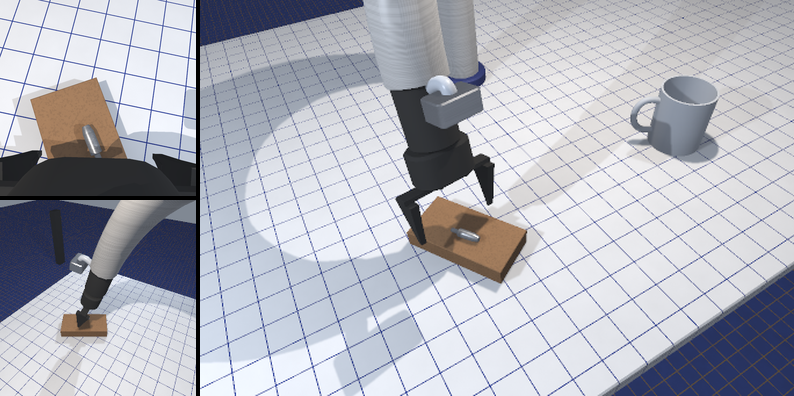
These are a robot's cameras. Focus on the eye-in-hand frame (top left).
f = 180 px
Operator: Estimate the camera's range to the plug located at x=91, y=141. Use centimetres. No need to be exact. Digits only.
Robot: 16
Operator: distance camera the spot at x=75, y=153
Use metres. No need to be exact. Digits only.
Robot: 0.17
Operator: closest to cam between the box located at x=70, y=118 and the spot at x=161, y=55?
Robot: box located at x=70, y=118
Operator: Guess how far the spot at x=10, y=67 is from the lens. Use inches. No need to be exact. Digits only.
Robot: 8
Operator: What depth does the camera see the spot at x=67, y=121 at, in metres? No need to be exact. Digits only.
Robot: 0.18
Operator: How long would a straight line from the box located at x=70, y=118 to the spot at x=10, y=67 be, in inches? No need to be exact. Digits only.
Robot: 4
